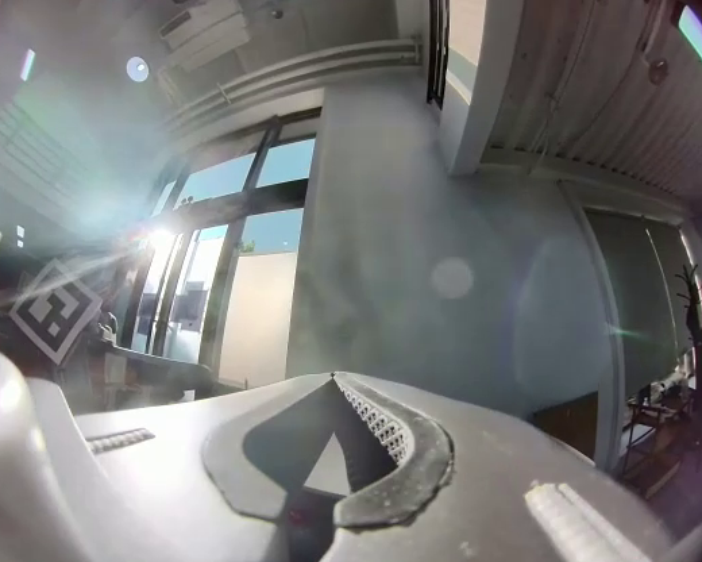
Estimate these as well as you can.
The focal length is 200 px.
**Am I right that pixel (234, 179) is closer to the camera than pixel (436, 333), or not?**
no

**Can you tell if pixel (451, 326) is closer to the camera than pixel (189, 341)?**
yes

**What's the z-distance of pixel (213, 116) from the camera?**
2.53 m

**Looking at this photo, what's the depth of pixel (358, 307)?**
1.21 m

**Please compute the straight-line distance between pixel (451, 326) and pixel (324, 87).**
3.40 m

